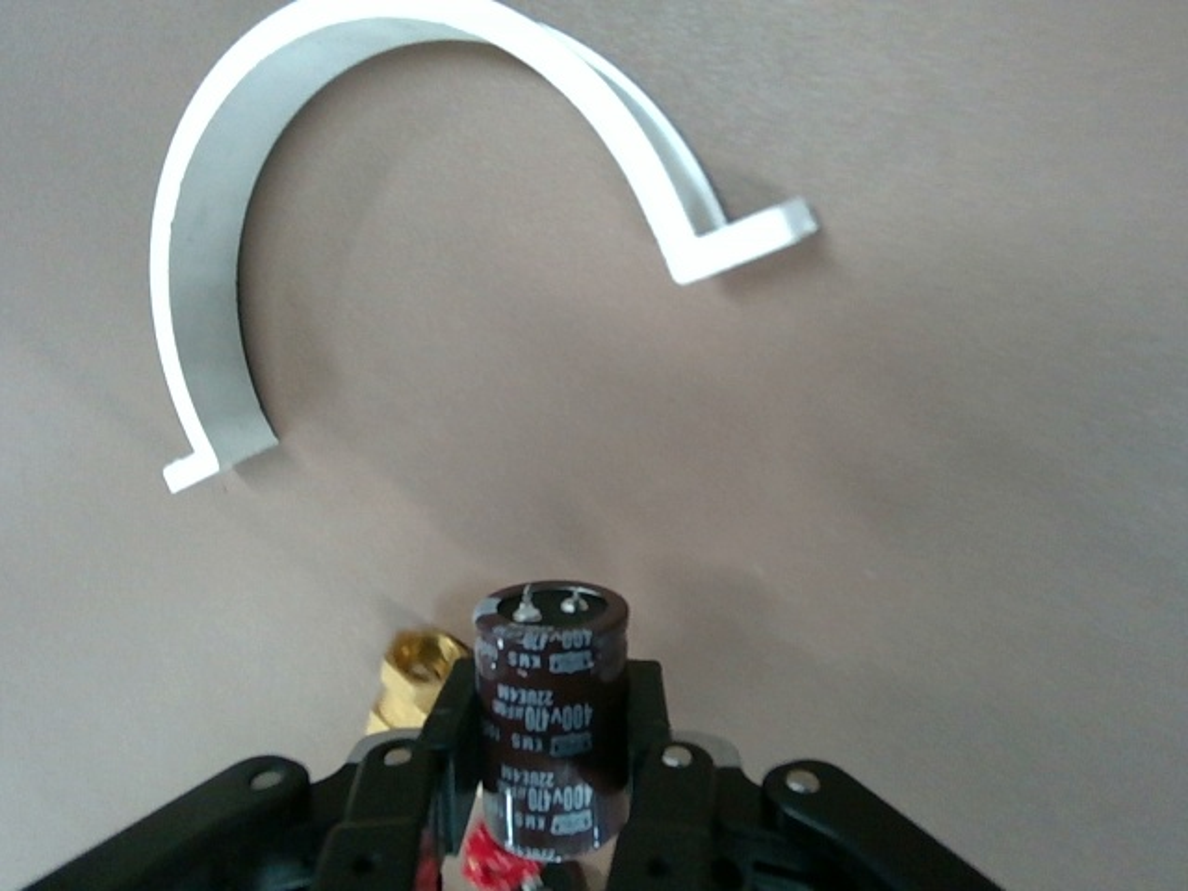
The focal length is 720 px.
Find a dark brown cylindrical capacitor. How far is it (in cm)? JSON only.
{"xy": [552, 706], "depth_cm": 13.2}
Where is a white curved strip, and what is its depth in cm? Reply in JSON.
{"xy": [219, 205], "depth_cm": 19.8}
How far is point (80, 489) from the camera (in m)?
0.276
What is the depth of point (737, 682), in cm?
20.1
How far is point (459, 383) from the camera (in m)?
0.202
